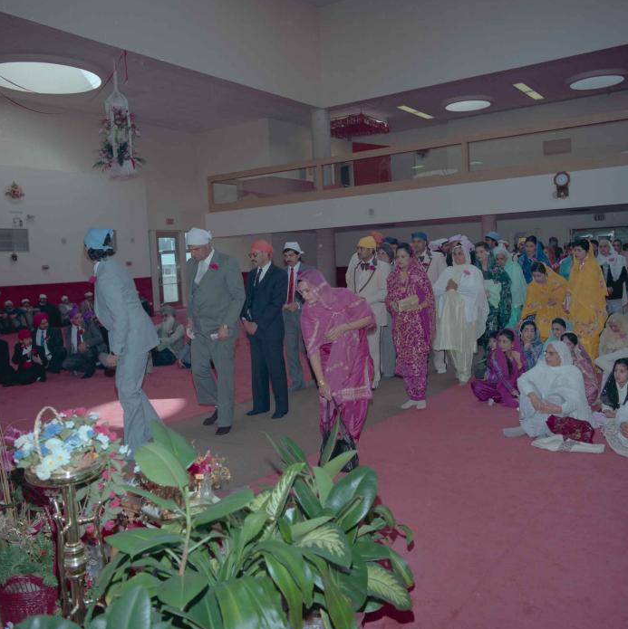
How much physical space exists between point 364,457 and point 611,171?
6806mm

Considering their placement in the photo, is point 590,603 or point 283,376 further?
point 283,376

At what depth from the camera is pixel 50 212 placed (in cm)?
1326

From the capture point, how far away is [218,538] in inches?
71.1

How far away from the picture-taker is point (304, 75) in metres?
12.3

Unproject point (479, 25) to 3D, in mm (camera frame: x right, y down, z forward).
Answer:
(2963, -5165, 10900)

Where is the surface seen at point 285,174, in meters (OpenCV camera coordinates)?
(-0.55, -2.76, 11.99)

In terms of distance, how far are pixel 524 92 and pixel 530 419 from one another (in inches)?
439

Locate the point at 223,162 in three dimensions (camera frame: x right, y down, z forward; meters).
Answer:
(-2.36, -3.97, 15.90)

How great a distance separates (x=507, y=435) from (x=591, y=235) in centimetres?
1097

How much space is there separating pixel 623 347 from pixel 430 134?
39.6 ft

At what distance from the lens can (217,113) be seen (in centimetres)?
1432

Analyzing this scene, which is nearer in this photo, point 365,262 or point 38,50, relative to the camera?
point 365,262

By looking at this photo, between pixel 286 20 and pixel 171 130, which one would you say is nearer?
pixel 286 20

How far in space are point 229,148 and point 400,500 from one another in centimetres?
1369

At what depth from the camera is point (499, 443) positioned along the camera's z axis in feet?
13.8

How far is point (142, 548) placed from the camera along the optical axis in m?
1.45

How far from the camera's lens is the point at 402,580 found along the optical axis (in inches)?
76.1

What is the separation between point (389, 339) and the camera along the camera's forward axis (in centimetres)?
680

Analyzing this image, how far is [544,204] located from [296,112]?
720 centimetres

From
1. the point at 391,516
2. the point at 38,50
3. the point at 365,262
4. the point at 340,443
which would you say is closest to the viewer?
the point at 391,516

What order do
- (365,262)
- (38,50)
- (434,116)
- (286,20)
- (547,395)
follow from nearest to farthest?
(547,395) < (365,262) < (38,50) < (286,20) < (434,116)

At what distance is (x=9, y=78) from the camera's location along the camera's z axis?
396 inches
